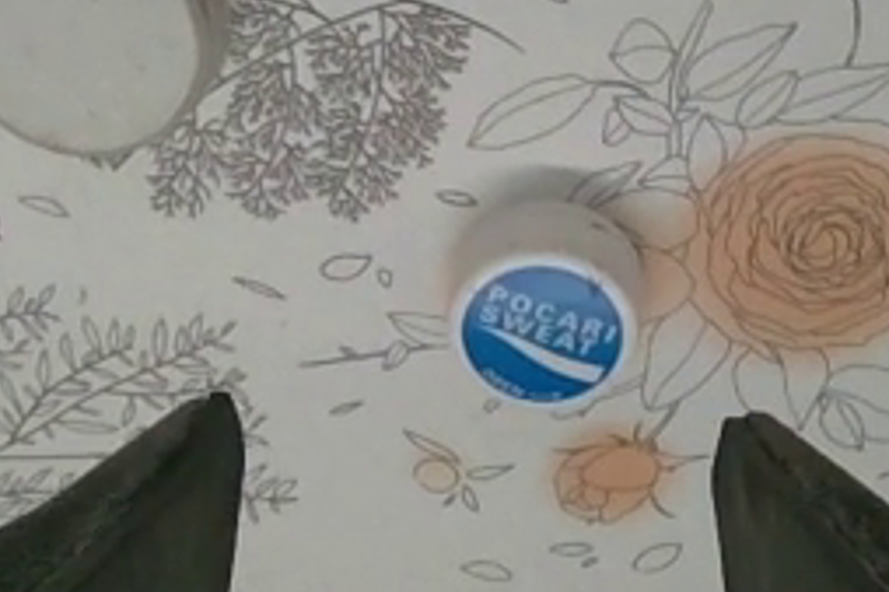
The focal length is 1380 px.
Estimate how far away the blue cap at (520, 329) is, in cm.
20.5
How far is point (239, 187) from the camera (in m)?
0.215
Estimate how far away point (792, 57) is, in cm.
19.7
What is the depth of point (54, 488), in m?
0.250
